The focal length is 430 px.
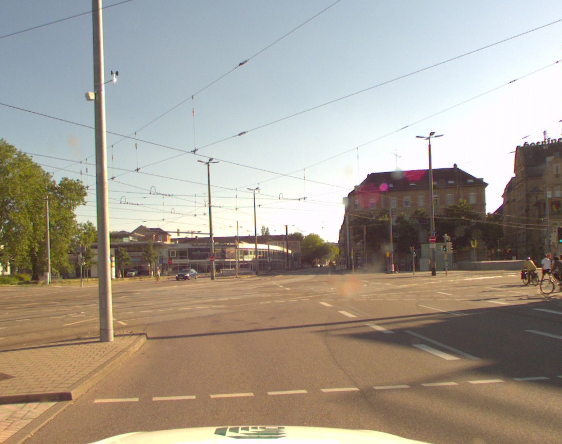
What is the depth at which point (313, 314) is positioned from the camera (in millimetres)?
13575

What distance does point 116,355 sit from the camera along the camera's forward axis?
678 cm

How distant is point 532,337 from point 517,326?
5.56 ft

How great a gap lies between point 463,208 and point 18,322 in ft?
243

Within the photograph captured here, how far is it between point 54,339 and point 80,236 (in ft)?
212

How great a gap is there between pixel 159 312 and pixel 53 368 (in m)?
8.61

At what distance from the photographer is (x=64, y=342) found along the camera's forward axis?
25.8 feet

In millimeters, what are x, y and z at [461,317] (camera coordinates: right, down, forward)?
(5231, 2788, 12924)

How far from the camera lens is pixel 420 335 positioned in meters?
9.79

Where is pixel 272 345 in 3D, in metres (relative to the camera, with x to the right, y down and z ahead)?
(-0.21, 2.46, 8.51)

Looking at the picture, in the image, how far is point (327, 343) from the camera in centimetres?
874

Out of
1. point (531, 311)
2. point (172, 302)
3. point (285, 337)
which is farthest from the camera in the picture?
point (172, 302)

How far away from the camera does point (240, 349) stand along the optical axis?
26.1 ft

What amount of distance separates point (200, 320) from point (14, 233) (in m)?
54.3

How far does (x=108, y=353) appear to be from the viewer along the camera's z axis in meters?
6.75

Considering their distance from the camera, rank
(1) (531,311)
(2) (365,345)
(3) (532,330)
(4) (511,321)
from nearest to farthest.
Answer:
(2) (365,345)
(3) (532,330)
(4) (511,321)
(1) (531,311)

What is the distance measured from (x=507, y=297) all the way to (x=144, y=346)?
1692 cm

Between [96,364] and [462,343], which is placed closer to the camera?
[96,364]

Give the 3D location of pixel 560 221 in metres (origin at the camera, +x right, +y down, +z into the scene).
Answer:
(13.59, 0.05, 22.60)

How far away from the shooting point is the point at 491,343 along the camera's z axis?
8.82 metres

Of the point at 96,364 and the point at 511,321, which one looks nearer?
the point at 96,364

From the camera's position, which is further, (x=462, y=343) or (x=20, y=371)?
(x=462, y=343)

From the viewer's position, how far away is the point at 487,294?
21.2 meters
